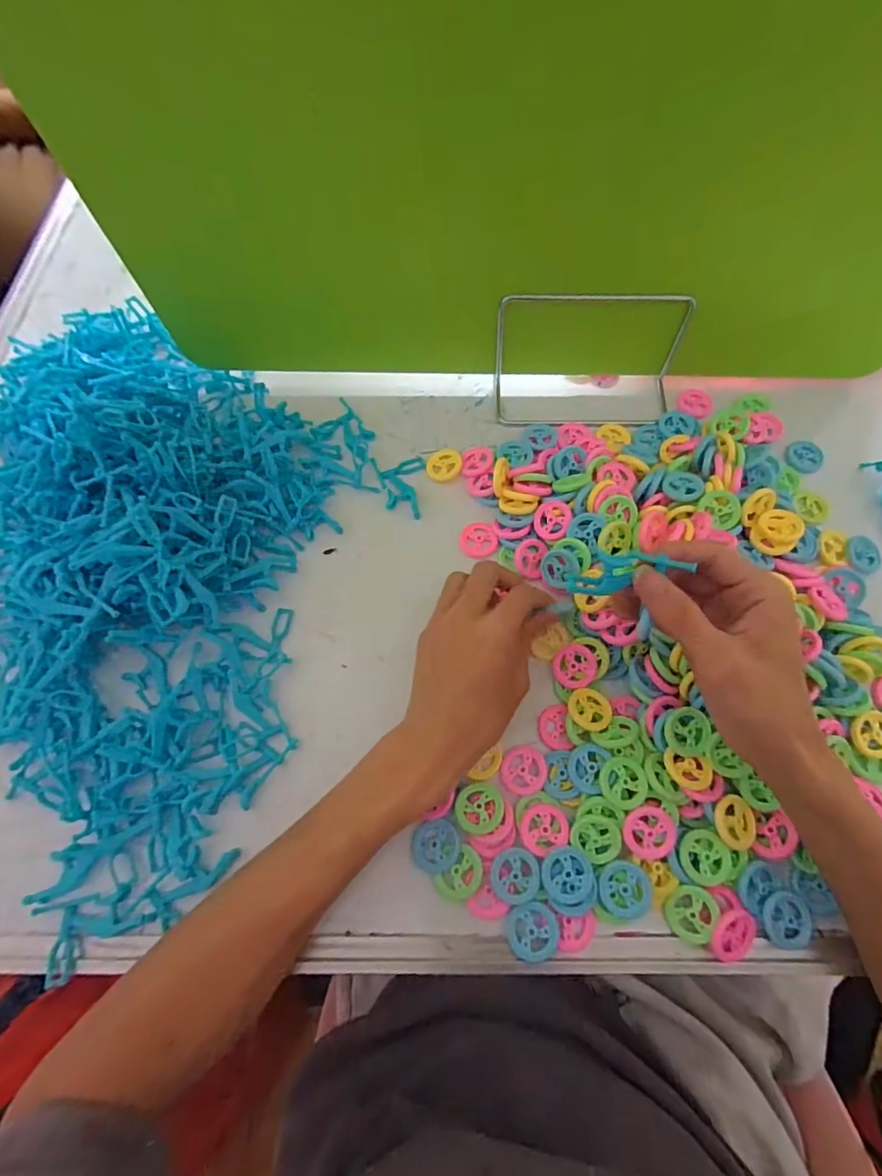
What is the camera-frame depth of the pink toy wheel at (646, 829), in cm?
29.8
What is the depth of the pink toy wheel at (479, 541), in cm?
38.6
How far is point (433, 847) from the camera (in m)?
0.302
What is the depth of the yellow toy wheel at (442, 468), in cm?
41.4
